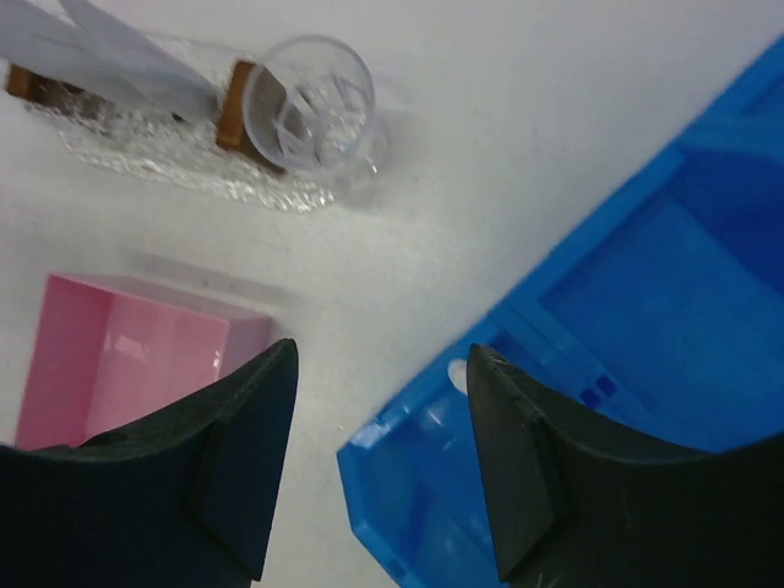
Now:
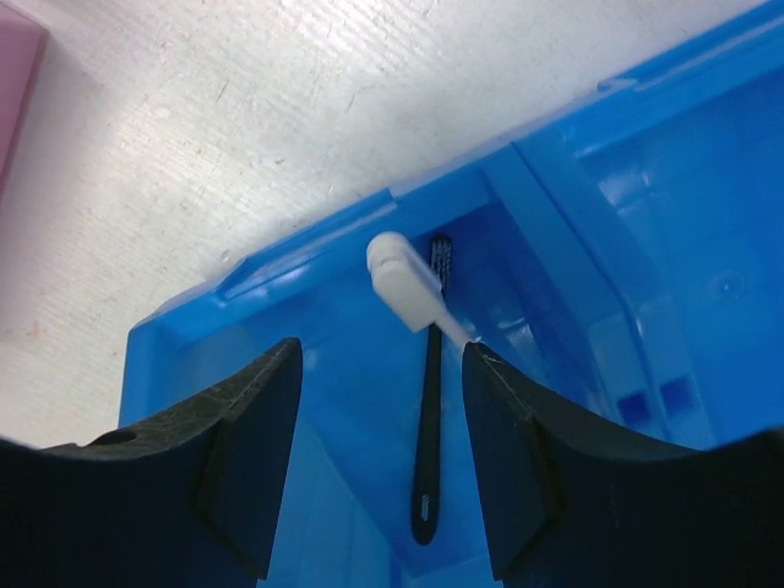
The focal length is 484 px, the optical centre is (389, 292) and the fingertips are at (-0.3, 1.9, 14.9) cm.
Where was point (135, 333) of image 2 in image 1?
[340, 454]
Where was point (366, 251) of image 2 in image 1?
[446, 373]
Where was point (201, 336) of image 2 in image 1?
[371, 447]
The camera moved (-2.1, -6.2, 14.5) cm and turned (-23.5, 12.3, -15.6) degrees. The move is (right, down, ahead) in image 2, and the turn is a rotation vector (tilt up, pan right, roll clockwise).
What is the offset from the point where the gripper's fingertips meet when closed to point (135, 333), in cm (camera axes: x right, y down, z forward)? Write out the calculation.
Match in image 1: (340, 454)
Lens distortion: small
Without the rotation = (340, 454) rotated by (23.5, -12.3, 15.6) degrees = (220, 221)
Disparity in y = 221 - 333 = -112 px
Pixels from centre = 221 - 292 = -71 px
Depth = (focal length * move down - pixels from centre * move ahead) / disparity = (484 * (-6.2) - (-71) * 14.5) / (-112) = (-3000.8 - (-1029.5)) / (-112) = -1971.3 / (-112) = 17.6 cm
Right of the camera = (x - centre x) * depth / focal length = (135 - 389) * 17.6 / 484 = -9.2 cm
Down from the camera = (y - centre y) * depth / focal length = (333 - 292) * 17.6 / 484 = 1.5 cm
Offset = (right, down, depth) - fingertips = (-9.2, 1.5, 17.6) - (-0.3, 1.9, 14.9) = (-8.9, -0.4, 2.7) cm
Between the fingers? no
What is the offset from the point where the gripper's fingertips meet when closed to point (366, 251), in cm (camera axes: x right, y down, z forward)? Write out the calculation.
Match in image 1: (446, 373)
Lens distortion: small
Without the rotation = (446, 373) rotated by (23.5, -12.3, 15.6) degrees = (345, 171)
Disparity in y = 171 - 251 = -80 px
Pixels from centre = 171 - 292 = -121 px
Depth = (focal length * move down - pixels from centre * move ahead) / disparity = (484 * (-6.2) - (-121) * 14.5) / (-80) = (-3000.8 - (-1754.5)) / (-80) = -1246.3 / (-80) = 15.6 cm
Right of the camera = (x - centre x) * depth / focal length = (366 - 389) * 15.6 / 484 = -0.7 cm
Down from the camera = (y - centre y) * depth / focal length = (251 - 292) * 15.6 / 484 = -1.3 cm
Offset = (right, down, depth) - fingertips = (-0.7, -1.3, 15.6) - (-0.3, 1.9, 14.9) = (-0.4, -3.2, 0.7) cm
Between the fingers? no
